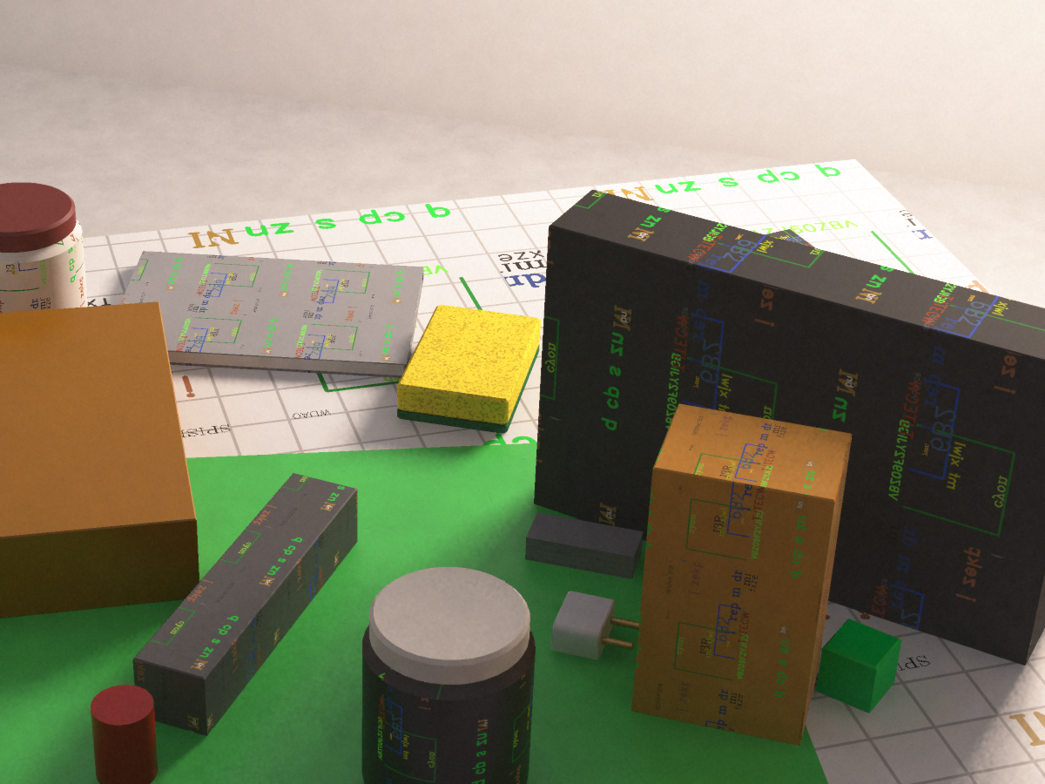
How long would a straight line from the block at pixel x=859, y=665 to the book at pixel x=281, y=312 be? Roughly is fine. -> Somewhere around 0.5m.
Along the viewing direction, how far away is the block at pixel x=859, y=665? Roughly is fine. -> The depth is 1.1m.
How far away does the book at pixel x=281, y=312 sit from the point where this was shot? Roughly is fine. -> Approximately 1.5m.
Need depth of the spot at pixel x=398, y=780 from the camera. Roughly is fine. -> Approximately 1.0m.
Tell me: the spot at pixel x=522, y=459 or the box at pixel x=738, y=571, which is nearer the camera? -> Pretty sure it's the box at pixel x=738, y=571.
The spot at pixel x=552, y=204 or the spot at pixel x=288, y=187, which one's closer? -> Looks like the spot at pixel x=552, y=204.
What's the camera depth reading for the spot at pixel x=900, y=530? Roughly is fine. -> Depth: 1.2m.
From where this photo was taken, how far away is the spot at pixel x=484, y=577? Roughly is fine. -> The spot at pixel x=484, y=577 sits about 1.0m away.
